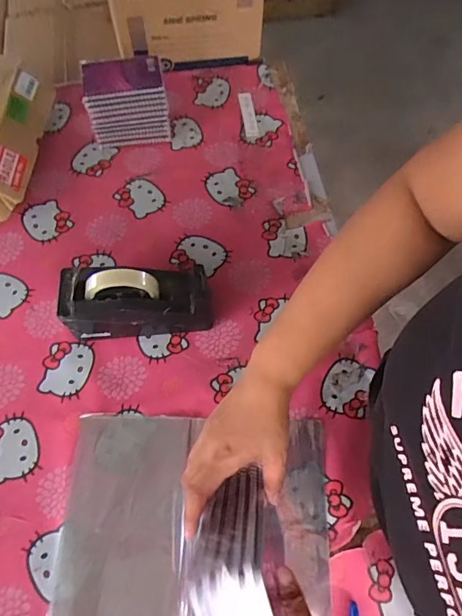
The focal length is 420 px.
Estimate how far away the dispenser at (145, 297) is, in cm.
59.1
